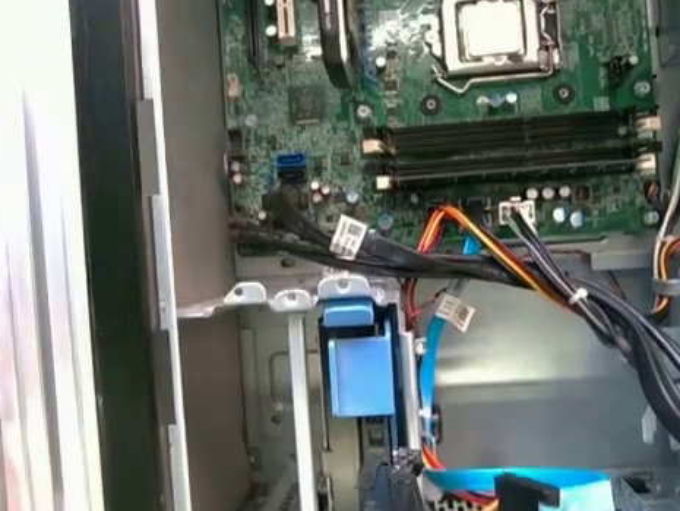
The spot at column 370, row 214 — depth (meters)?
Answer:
The depth is 0.334 m.
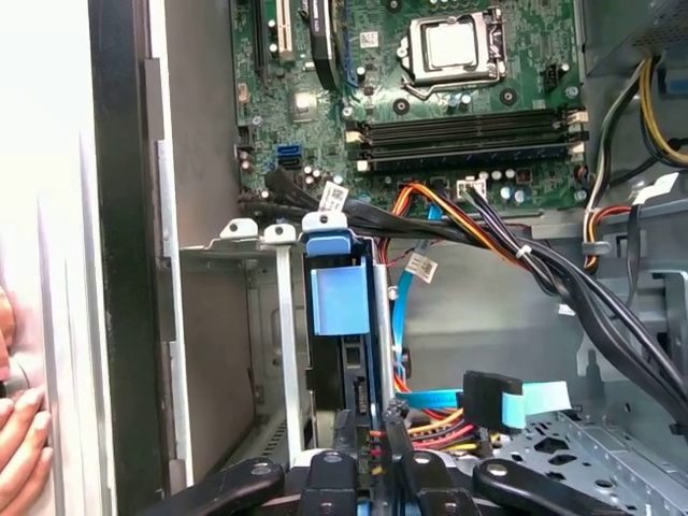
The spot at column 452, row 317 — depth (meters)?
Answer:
The depth is 0.316 m.
